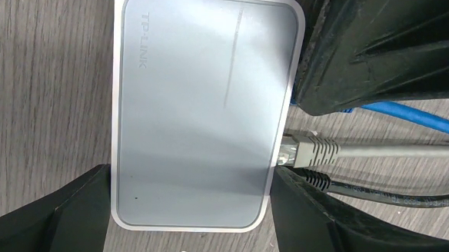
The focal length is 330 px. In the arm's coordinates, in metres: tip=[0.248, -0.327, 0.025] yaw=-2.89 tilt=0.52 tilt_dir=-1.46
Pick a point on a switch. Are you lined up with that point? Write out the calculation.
Switch: at (204, 107)
Where the gripper would land: (188, 171)
Offset right in the picture ≈ 0.006 m
Offset up in the picture ≈ 0.032 m
Picture right, in the arm's axes = (cos(yaw), sin(yaw)) = (cos(-2.89), sin(-2.89)) = (-0.969, -0.249)
Picture up, in the arm's axes = (-sin(yaw), cos(yaw)) = (0.249, -0.969)
Move = offset right × picture right + offset up × picture up = 0.006 × (-0.969, -0.249) + 0.032 × (0.249, -0.969) = (0.002, -0.033) m
Target = tip + move = (0.248, -0.327) + (0.002, -0.033) = (0.250, -0.360) m
Distance to move = √(0.002² + (-0.033)²) = 0.033 m
Lined up (within 0.02 m)? 0.033 ≥ 0.02, so no
